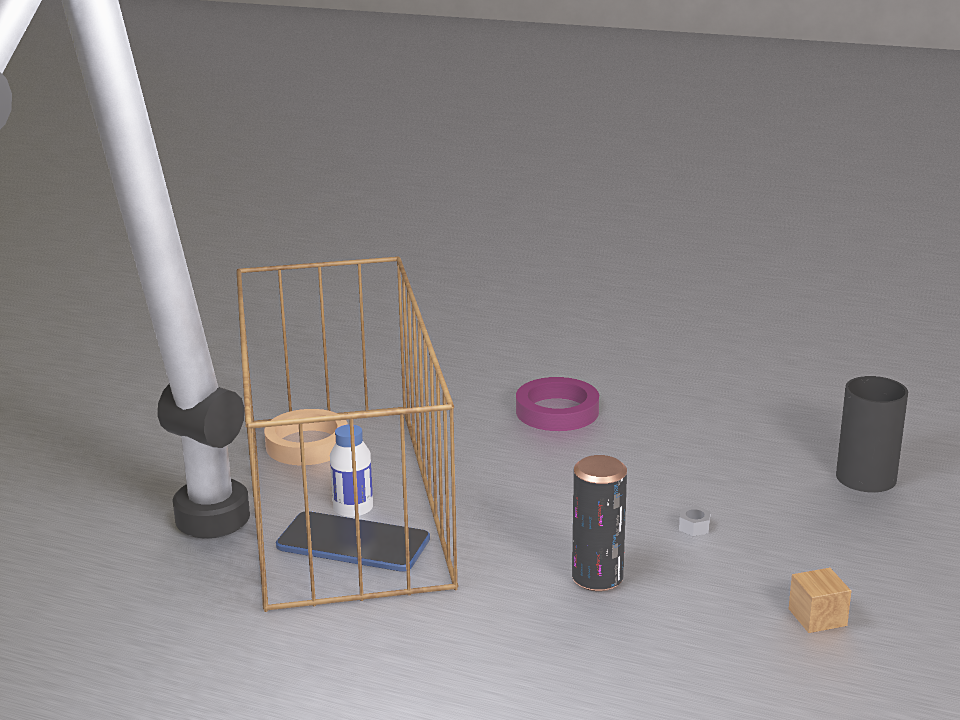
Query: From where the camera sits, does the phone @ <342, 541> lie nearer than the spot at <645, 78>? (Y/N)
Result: Y.
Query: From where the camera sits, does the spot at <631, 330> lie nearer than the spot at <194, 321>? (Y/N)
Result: N.
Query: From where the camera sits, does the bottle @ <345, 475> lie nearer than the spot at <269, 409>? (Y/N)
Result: Y.
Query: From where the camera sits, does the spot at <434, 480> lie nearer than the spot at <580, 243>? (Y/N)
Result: Y.
